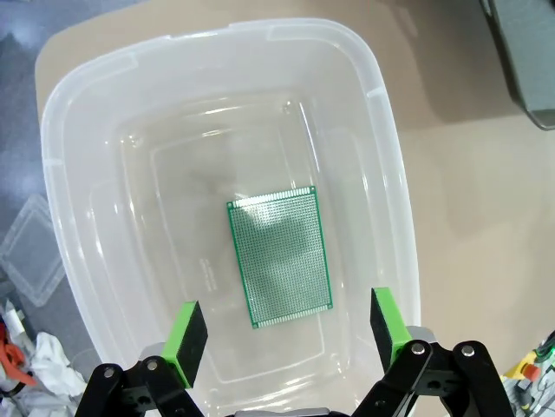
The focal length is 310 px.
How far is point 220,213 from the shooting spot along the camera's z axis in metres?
0.265

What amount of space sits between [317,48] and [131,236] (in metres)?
0.209

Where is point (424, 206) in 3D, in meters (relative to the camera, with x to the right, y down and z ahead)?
(0.156, -0.007, 0.310)

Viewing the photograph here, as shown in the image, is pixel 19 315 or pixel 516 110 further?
pixel 19 315

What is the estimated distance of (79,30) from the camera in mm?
223

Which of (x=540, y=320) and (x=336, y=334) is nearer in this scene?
(x=336, y=334)

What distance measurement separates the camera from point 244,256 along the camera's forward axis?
272mm

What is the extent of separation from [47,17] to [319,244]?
53.88 inches

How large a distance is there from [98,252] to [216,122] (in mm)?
142

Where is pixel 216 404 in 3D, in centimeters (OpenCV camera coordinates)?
(-6.4, 20.0, 28.4)

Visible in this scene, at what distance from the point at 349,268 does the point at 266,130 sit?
0.149m

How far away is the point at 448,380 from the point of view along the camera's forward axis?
0.089 meters

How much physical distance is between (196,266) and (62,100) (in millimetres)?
173

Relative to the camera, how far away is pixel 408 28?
0.286 m

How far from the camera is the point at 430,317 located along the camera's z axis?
329mm

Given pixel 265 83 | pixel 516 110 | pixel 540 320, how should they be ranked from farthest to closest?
1. pixel 540 320
2. pixel 516 110
3. pixel 265 83

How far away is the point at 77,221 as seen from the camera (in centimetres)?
16.6

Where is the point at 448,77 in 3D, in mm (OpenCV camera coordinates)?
(197, -156, 302)

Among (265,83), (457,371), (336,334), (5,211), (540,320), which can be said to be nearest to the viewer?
(457,371)

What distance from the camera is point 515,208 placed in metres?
0.344

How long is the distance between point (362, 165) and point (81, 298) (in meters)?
0.205

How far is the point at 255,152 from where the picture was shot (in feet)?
0.871

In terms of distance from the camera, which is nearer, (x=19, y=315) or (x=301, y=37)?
(x=301, y=37)
